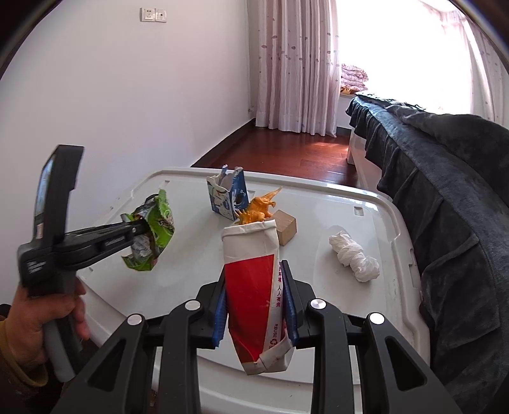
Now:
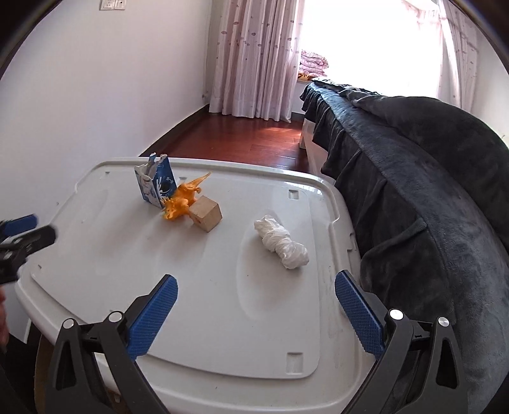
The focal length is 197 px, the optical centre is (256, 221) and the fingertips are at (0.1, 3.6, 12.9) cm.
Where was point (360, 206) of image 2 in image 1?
[418, 224]
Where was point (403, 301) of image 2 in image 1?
[457, 310]
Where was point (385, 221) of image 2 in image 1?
[442, 237]
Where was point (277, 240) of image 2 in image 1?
[353, 255]
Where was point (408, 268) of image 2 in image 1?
[462, 280]
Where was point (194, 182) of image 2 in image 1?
[267, 196]
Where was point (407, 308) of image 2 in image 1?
[460, 316]
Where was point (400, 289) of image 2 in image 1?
[454, 299]
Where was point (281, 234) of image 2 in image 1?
[356, 249]
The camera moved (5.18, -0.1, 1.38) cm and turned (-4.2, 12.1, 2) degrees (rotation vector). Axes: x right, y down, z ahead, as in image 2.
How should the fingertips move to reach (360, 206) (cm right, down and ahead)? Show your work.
Match in image 1: (418, 224)
Lens distortion: too large to triangulate
Depth by eye ≈ 30.9 cm
Right of the camera ≈ 18.2 cm
Down from the camera ≈ -2.6 cm
From the fingertips = (right, down, depth) - fingertips = (18.2, -2.6, 30.9) - (0.1, 3.6, 12.9) = (18.1, -6.2, 18.0) cm
Between the fingers? no
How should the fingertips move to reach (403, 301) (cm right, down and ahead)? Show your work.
Match in image 1: (457, 310)
Lens distortion: too large to triangulate
Depth by eye ≈ 16.9 cm
Right of the camera ≈ 17.4 cm
Down from the camera ≈ 9.4 cm
From the fingertips = (right, down, depth) - fingertips = (17.4, 9.4, 16.9) - (0.1, 3.6, 12.9) = (17.3, 5.8, 4.0) cm
Between the fingers? no
